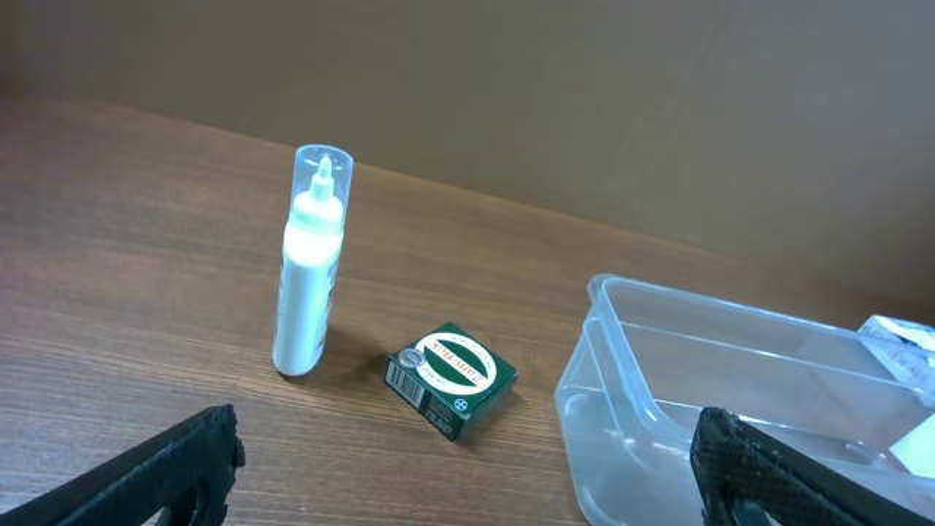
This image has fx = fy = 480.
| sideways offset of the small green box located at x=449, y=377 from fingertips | left by 1.2 cm |
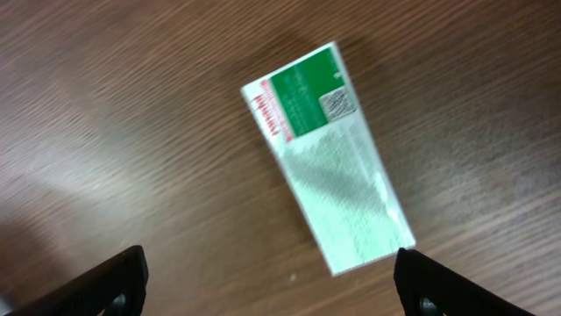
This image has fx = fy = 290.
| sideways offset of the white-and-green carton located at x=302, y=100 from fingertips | right by 1.2 cm |
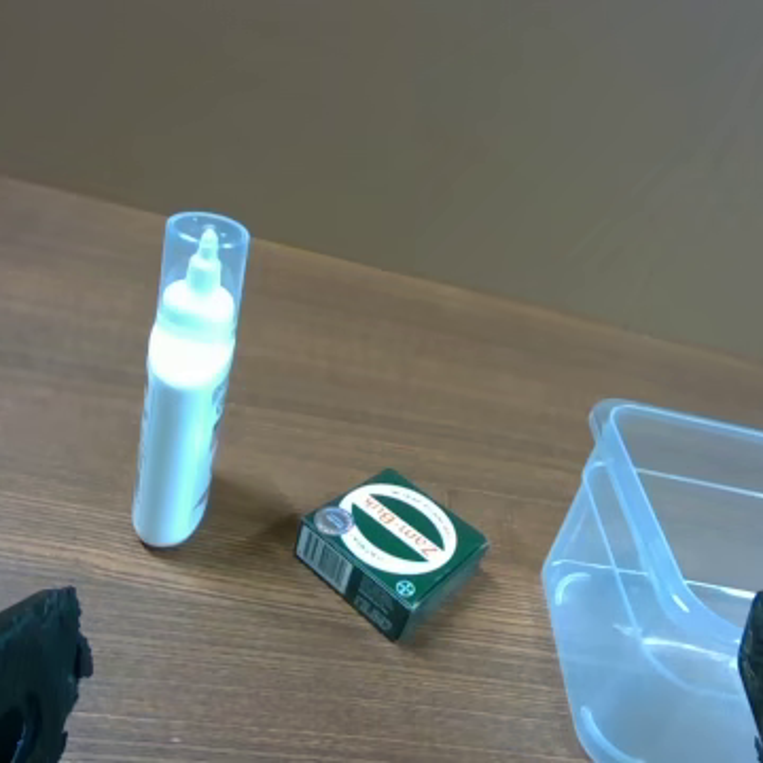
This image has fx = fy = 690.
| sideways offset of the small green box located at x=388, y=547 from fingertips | left by 1.2 cm |
